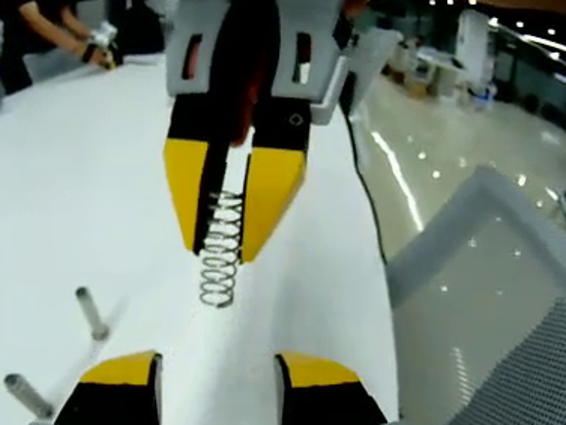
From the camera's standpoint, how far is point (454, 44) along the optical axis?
5.08 metres

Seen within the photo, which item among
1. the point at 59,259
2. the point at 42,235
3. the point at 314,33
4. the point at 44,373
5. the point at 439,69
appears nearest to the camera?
the point at 314,33

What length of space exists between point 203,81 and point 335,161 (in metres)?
0.44

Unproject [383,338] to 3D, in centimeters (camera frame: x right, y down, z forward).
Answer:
(9.6, 11.2, 26.6)

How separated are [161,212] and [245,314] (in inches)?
6.93

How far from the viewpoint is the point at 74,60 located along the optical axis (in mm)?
1155

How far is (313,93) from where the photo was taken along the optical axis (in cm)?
11.8

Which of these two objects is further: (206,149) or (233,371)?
(233,371)

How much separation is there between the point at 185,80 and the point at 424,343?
30.8cm

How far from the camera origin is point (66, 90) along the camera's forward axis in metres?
0.83

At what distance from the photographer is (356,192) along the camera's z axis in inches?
18.50

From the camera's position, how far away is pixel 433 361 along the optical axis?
0.27m

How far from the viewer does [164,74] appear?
3.363 feet

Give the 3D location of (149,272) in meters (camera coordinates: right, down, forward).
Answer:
(-0.129, 0.060, 0.288)

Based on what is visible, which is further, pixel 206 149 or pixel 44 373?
pixel 44 373

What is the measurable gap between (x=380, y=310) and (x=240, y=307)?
135 mm

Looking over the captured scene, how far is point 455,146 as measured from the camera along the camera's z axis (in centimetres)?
332.1

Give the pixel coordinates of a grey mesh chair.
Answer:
(523, 334)
